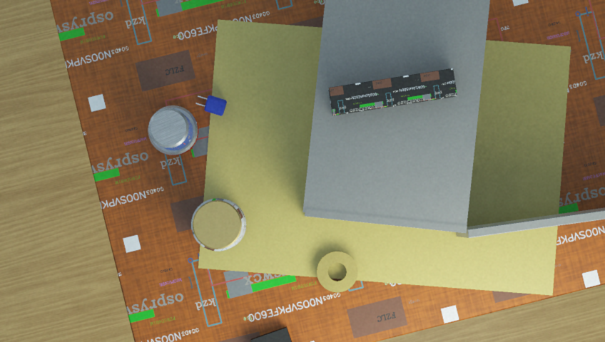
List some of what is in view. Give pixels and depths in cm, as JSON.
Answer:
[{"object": "can", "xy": [170, 129], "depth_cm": 298.2}]

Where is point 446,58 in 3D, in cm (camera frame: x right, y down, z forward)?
(23.0, -17.9, 290.0)

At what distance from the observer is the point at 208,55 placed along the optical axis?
314.2 centimetres

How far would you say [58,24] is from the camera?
314.4 centimetres

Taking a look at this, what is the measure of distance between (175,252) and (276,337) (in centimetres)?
22.7

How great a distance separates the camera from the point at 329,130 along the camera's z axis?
289.7cm

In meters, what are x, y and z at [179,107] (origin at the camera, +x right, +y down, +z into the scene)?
(-0.210, -0.108, 3.106)

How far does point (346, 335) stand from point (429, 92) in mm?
504

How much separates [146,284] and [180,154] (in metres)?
0.23

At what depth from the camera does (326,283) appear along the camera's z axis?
3111mm

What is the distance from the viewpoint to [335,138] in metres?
2.90

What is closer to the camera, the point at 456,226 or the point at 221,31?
the point at 456,226

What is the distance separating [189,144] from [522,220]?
0.58 metres

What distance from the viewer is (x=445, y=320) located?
3.13m

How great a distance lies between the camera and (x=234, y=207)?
299.5 cm

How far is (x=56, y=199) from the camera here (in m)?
4.08

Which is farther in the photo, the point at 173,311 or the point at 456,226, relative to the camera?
the point at 173,311
